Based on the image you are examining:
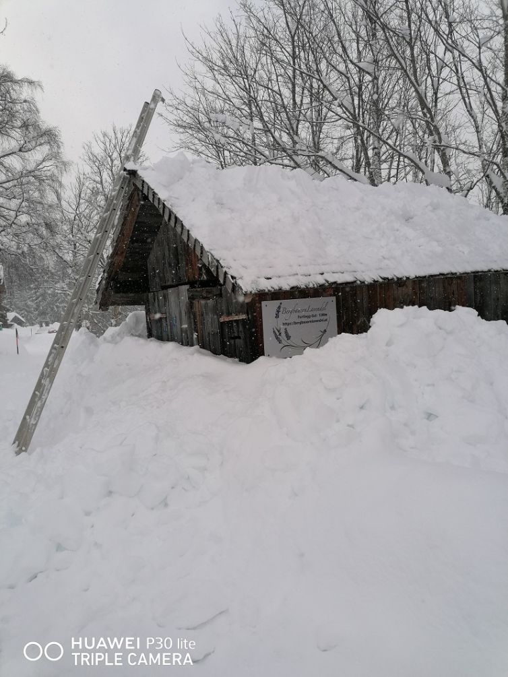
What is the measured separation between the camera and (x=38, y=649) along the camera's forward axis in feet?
10.1

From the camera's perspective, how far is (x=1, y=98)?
14.8 metres

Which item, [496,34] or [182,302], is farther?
[496,34]

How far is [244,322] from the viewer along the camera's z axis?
7.38 meters

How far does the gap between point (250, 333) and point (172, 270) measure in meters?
3.09

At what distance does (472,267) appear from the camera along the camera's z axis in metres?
8.73

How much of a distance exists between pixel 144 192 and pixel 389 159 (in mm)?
12286

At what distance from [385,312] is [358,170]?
13668 mm

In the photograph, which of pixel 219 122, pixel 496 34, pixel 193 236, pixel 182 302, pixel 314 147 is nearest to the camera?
pixel 193 236

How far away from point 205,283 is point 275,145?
9379 millimetres

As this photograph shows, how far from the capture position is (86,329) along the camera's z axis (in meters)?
12.3

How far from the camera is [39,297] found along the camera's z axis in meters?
57.3

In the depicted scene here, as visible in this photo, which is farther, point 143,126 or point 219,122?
point 219,122

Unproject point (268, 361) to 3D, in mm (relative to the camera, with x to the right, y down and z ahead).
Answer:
(229, 363, 6504)

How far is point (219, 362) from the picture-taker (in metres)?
7.18

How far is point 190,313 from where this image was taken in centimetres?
904

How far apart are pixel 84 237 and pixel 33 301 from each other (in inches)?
1692

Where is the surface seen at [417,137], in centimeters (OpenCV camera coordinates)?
(625, -770, 1570)

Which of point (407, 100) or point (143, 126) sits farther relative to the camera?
point (407, 100)

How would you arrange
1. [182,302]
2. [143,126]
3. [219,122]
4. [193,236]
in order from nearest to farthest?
1. [193,236]
2. [143,126]
3. [182,302]
4. [219,122]

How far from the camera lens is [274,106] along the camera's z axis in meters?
15.8

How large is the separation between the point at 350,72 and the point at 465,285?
35.1 feet

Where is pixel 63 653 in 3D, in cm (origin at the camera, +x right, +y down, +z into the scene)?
(-141, 233, 303)
